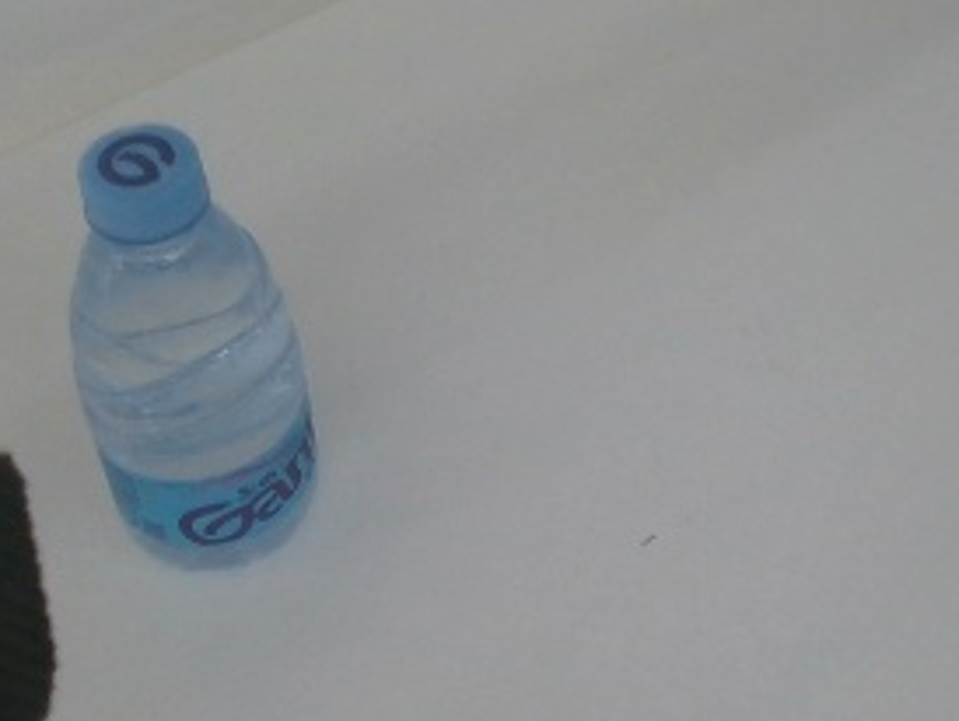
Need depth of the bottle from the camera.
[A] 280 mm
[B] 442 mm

[B]

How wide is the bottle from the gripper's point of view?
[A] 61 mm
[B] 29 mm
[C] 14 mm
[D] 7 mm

[A]

